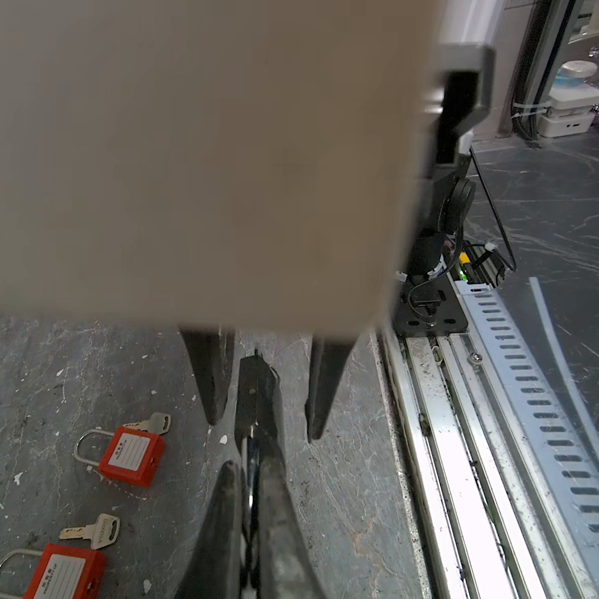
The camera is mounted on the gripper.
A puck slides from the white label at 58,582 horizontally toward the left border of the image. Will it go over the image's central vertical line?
No
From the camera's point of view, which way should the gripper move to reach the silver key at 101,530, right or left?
Left
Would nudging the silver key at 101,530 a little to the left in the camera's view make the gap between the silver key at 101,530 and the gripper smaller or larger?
Larger
